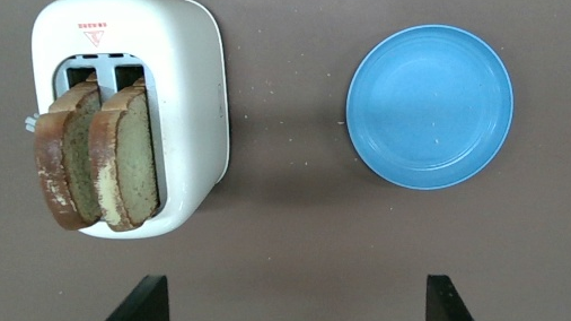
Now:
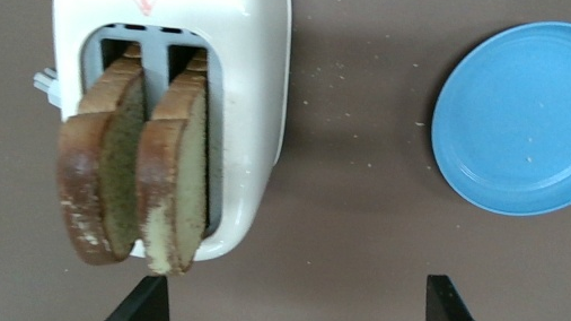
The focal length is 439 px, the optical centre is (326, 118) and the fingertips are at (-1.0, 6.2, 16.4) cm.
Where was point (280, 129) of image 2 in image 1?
[224, 137]
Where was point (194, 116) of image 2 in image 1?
[134, 111]
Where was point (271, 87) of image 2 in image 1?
[200, 94]
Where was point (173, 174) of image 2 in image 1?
[114, 143]
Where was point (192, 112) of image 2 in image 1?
[131, 107]
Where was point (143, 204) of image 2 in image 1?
[94, 165]
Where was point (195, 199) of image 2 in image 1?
[142, 176]
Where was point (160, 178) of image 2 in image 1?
[105, 145]
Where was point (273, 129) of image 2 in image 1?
[210, 129]
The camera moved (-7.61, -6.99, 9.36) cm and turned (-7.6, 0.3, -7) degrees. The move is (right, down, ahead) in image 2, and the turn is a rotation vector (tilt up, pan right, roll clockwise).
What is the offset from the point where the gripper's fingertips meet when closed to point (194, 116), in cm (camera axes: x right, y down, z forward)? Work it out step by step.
Same point in image 1: (134, 111)
Lens distortion: small
Corrected for the turn = (134, 111) rotated by (7.6, -0.3, 7) degrees = (134, 28)
Disparity in y = 28 - 116 = -88 px
Pixels from centre = 28 - 118 = -90 px
Depth = (focal length * move down - pixels from centre * move ahead) / disparity = (439 * (-6.99) - (-90) * 9.36) / (-88) = (-3068.61 - (-842.4)) / (-88) = -2226.21 / (-88) = 25.3 cm
Right of the camera = (x - centre x) * depth / focal length = (194 - 326) * 25.3 / 439 = -7.6 cm
Down from the camera = (y - centre y) * depth / focal length = (116 - 118) * 25.3 / 439 = -0.1 cm
Offset = (right, down, depth) - fingertips = (-7.6, -0.1, 25.3) - (-1.0, 6.2, 16.4) = (-6.6, -6.3, 8.9) cm
Would the fingertips close on that exact spot? no
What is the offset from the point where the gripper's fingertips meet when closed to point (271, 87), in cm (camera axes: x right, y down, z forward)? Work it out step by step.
Same point in image 1: (200, 94)
Lens distortion: small
Corrected for the turn = (200, 94) rotated by (7.6, -0.3, 7) degrees = (203, 19)
Disparity in x = 203 - 271 = -68 px
Pixels from centre = 203 - 326 = -123 px
Depth = (focal length * move right - pixels from centre * move ahead) / disparity = (439 * (-7.61) - (-123) * 9.36) / (-68) = (-3340.79 - (-1151.28)) / (-68) = -2189.51 / (-68) = 32.2 cm
Right of the camera = (x - centre x) * depth / focal length = (271 - 326) * 32.2 / 439 = -4.0 cm
Down from the camera = (y - centre y) * depth / focal length = (87 - 118) * 32.2 / 439 = -2.3 cm
Offset = (right, down, depth) - fingertips = (-4.0, -2.3, 32.2) - (-1.0, 6.2, 16.4) = (-3.0, -8.5, 15.8) cm
Would the fingertips close on that exact spot? no
